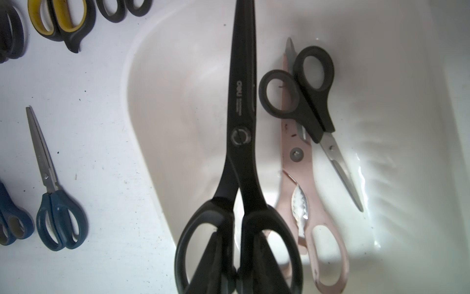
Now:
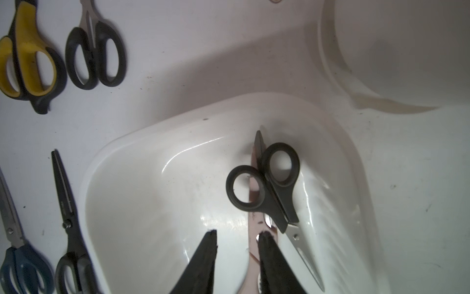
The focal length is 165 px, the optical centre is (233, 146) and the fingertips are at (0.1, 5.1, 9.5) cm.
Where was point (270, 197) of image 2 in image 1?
[304, 101]
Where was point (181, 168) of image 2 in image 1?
[208, 93]
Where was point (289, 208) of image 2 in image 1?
[324, 115]
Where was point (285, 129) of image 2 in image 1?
[317, 32]
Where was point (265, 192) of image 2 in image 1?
[299, 97]
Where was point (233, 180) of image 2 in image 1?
[266, 85]
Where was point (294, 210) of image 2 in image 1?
[330, 118]
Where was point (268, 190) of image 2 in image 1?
[302, 95]
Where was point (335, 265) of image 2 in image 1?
[378, 177]
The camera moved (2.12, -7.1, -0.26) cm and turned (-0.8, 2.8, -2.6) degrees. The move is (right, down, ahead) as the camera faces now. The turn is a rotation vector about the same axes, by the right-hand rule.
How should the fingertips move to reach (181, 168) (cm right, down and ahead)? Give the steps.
Match in image 1: (208, 93)
Lens distortion: small
Without the rotation = (208, 93) rotated by (0.8, -2.8, 2.6) degrees = (202, 89)
Shift in y = 89 - 168 = -79 px
Pixels from centre = 89 - 146 = -57 px
Depth = (focal length × move down - pixels from centre × move ahead) / shift = (165 × (-7.1) - (-57) × (-0.26)) / (-79) = (-1171.5 - 14.82) / (-79) = -1186.32 / (-79) = 15.0 cm
Right of the camera = (x - centre x) × depth / focal length = (181 - 233) × 15.0 / 165 = -4.7 cm
Down from the camera = (y - centre y) × depth / focal length = (168 - 146) × 15.0 / 165 = 2.0 cm
Offset = (right, down, depth) - fingertips = (-4.7, 2.0, 15.0) - (0.1, 5.1, 9.5) = (-4.8, -3.1, 5.5) cm
Is that point where the fingertips would close? no
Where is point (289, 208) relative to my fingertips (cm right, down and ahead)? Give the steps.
Match in image 1: (324, 115)
Lens distortion: small
Without the rotation = (324, 115) rotated by (0.8, -2.8, 2.6) degrees = (315, 117)
Shift in y = 117 - 208 = -91 px
Pixels from centre = 117 - 146 = -29 px
Depth = (focal length × move down - pixels from centre × move ahead) / shift = (165 × (-7.1) - (-29) × (-0.26)) / (-91) = (-1171.5 - 7.54) / (-91) = -1179.04 / (-91) = 13.0 cm
Right of the camera ≈ 4.4 cm
Down from the camera ≈ 4.6 cm
Offset = (right, down, depth) - fingertips = (4.4, 4.6, 13.0) - (0.1, 5.1, 9.5) = (4.3, -0.5, 3.5) cm
Is that point where the fingertips would close? no
